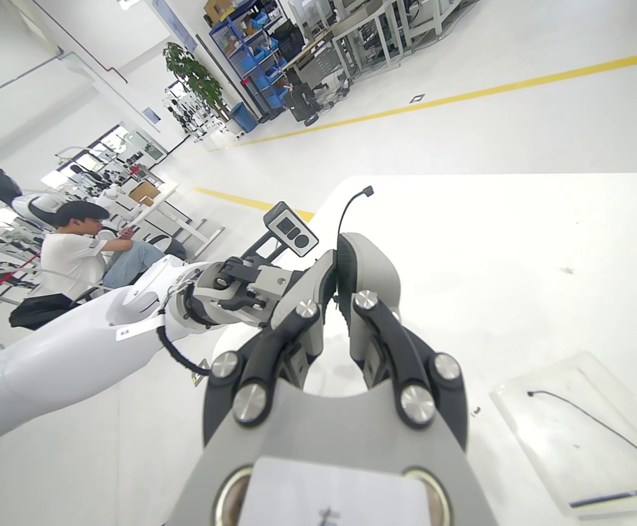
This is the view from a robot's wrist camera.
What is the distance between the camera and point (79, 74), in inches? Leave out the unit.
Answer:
178.7
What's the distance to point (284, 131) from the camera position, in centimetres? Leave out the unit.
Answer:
397.1
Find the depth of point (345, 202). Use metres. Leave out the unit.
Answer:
0.621
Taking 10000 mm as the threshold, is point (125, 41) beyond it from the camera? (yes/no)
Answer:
No.
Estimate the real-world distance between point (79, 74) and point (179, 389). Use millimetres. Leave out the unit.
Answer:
6890
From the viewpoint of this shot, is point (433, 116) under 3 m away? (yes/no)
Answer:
Yes.
